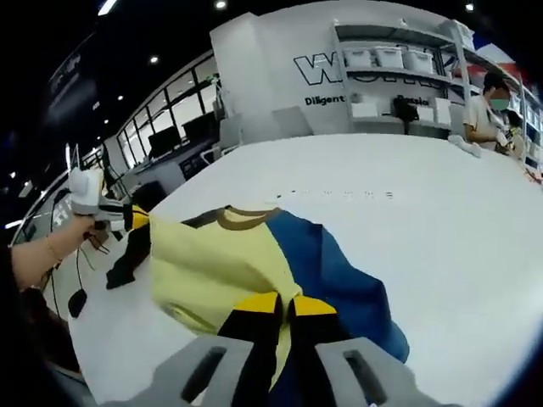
### Estimate the distance that separates the point at x=333, y=287 and the point at x=291, y=158. Report lengths in centimeters. Just the number.
49.6

### is the point at x=270, y=189 nearer to camera compared to the point at x=291, y=158
Yes.

### Measure the point at x=270, y=189 to the point at x=386, y=316, straight line. Report lengths in centimeters. Just the number.
35.8

### From where the camera stands, is the point at x=333, y=287 or the point at x=386, y=316 closer?
point at x=386, y=316

